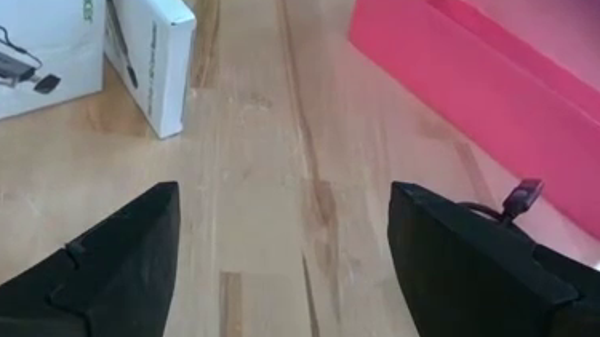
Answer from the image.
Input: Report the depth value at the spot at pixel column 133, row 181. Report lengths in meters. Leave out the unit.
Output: 0.274
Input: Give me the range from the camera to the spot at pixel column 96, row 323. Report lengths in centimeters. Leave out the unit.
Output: 6.1
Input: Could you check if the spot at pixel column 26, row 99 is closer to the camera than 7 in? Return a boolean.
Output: false
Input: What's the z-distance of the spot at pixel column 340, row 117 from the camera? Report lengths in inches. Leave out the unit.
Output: 13.9
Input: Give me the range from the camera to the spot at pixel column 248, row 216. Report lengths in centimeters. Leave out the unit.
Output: 28.3
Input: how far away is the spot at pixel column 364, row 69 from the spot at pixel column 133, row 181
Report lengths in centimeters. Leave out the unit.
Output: 20.1
